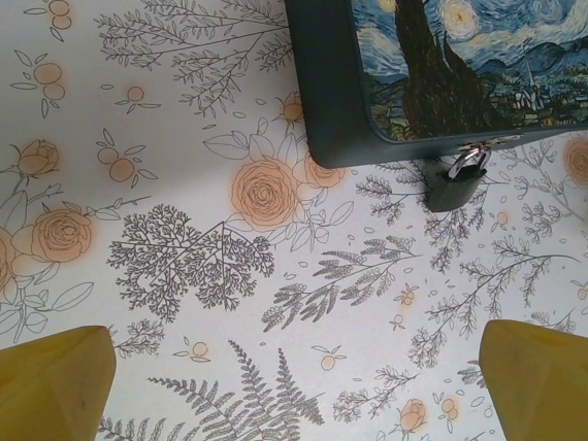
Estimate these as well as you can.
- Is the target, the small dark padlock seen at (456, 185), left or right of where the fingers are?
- right
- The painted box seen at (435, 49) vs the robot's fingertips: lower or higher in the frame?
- higher
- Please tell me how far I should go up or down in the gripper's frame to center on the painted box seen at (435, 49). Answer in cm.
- up: 5.1 centimeters
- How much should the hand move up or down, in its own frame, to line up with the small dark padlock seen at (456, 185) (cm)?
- down: 2.9 centimeters
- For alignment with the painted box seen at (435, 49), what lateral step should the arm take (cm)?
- right: 6.7 centimeters
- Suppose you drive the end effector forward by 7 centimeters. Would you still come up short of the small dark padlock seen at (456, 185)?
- yes
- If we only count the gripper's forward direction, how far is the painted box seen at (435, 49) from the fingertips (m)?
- 0.130 meters
